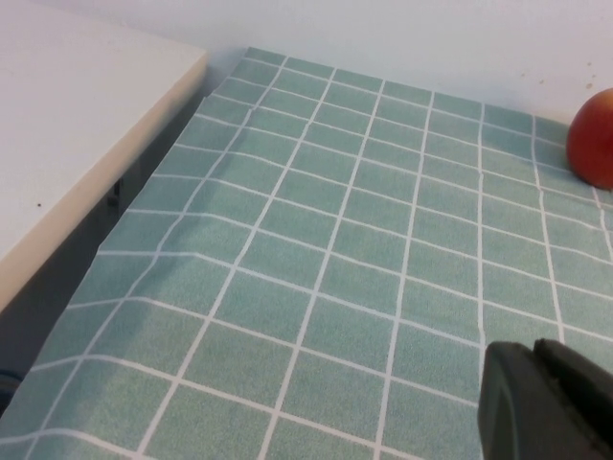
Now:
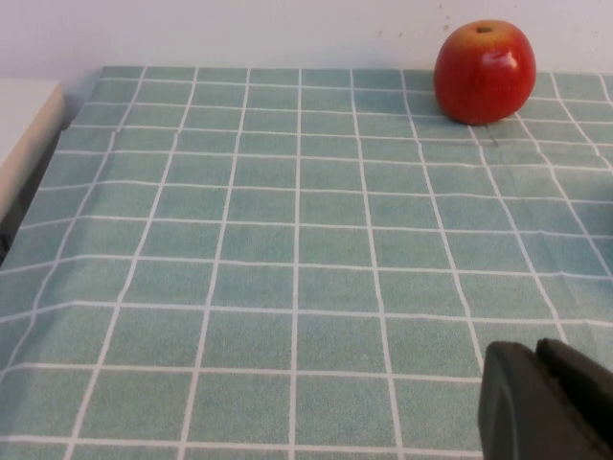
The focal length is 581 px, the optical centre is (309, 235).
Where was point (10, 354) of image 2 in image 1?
[131, 285]
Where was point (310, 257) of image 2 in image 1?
[418, 272]
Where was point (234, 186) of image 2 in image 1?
[353, 186]
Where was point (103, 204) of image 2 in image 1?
[232, 172]
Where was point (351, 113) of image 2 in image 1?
[476, 145]
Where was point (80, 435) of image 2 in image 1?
[185, 377]
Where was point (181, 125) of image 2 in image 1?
[312, 117]
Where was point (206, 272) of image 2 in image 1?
[317, 259]
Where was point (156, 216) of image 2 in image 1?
[278, 195]
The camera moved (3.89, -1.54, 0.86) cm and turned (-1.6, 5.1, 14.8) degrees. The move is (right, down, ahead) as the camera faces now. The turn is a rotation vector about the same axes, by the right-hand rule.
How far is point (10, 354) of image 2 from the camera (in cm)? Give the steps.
Match in image 1: (131, 285)
Lens distortion: small
Without the rotation = (131, 285) rotated by (1.6, -5.1, -14.8) degrees = (91, 322)
Parallax in x = 91 - 10 = 81 px
Pixels from centre = 91 - 309 = -218 px
Depth = (focal length × move right - pixels from centre × move ahead) / parallax = (581 × 3.89 - (-218) × 0.86) / 81 = (2260.09 - (-187.48)) / 81 = 2447.57 / 81 = 30.2 cm
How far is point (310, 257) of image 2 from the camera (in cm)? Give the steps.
Match in image 1: (418, 272)
Lens distortion: small
Without the rotation = (418, 272) rotated by (1.6, -5.1, -14.8) degrees = (369, 233)
Parallax in x = 369 - 310 = 59 px
Pixels from centre = 369 - 309 = 60 px
Depth = (focal length × move right - pixels from centre × move ahead) / parallax = (581 × 3.89 - 60 × 0.86) / 59 = (2260.09 - 51.6) / 59 = 2208.49 / 59 = 37.4 cm
